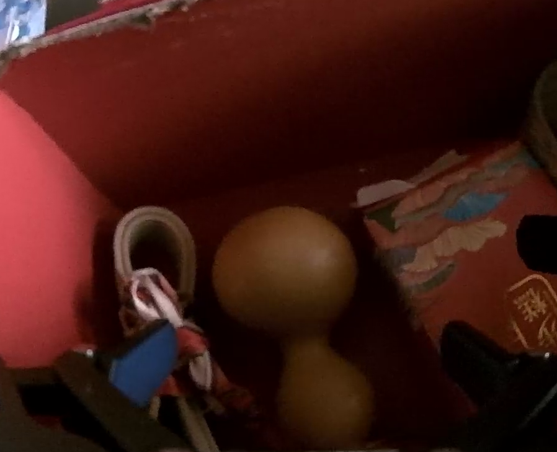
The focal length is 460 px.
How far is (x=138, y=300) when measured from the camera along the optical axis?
16.7 cm

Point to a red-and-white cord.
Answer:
(157, 299)

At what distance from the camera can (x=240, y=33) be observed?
148 millimetres

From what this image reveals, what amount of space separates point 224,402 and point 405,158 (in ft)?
0.466

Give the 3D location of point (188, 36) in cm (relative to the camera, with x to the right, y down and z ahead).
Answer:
(-3.1, -6.3, 14.6)

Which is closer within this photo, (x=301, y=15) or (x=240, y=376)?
(x=301, y=15)

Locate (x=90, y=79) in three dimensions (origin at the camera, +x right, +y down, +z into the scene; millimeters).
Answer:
(-68, -52, 153)

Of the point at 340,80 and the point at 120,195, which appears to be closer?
the point at 340,80

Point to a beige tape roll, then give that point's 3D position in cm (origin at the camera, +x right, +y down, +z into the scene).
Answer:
[154,237], at (-5.4, 0.5, 19.9)

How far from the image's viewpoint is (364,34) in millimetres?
157

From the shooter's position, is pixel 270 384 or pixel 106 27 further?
pixel 270 384

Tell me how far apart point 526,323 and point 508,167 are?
6.7 centimetres

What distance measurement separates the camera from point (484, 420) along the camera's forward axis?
7.0 centimetres

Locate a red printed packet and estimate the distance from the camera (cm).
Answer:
[473,261], 16.9 cm

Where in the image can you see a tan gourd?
[284, 277]

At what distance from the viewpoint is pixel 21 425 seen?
6.6 centimetres

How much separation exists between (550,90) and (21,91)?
220mm

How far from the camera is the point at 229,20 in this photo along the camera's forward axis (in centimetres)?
14.3

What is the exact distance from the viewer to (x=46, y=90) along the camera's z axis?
6.03 inches

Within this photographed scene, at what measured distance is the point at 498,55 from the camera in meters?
0.173

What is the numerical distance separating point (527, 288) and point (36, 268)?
18.4 cm
